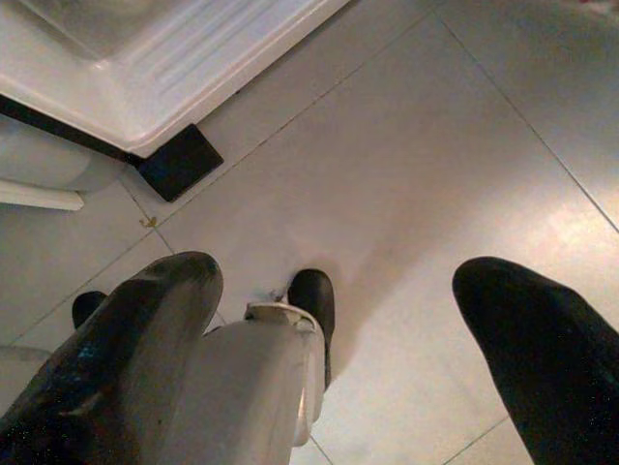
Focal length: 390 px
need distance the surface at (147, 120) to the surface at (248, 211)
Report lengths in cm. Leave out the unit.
19.2
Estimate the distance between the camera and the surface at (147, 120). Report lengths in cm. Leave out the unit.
55.4
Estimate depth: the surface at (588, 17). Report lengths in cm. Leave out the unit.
58.6
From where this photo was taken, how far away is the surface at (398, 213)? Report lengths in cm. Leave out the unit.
60.0
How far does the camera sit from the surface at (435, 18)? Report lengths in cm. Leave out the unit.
60.0
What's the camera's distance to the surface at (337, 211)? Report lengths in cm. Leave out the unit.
60.4
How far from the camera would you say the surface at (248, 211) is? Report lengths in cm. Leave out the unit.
61.0
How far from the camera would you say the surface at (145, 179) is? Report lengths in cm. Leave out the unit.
60.1
